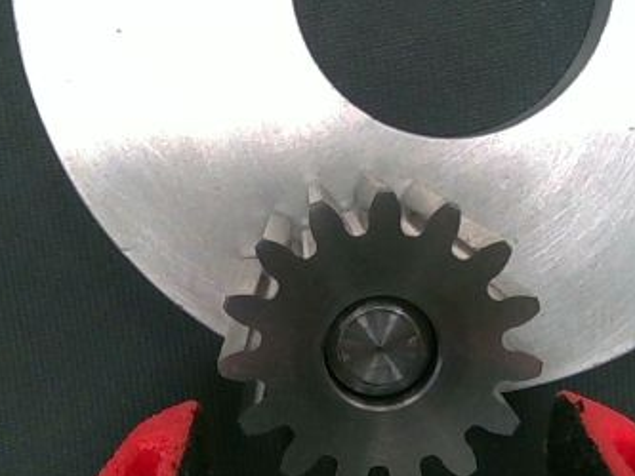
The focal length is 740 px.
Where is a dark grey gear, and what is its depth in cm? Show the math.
Location: (374, 355)
Endpoints: (380, 193), (380, 465)
Span in the image = 465 - 193 = 272 px
True span ≈ 3.6 cm
Depth = focal length × true span / span in the image = 740 × 3.6 / 272 = 9.8 cm
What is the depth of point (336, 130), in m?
0.117
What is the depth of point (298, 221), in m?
0.118
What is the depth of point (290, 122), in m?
0.116
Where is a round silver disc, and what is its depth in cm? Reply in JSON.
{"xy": [187, 107], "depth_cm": 11.5}
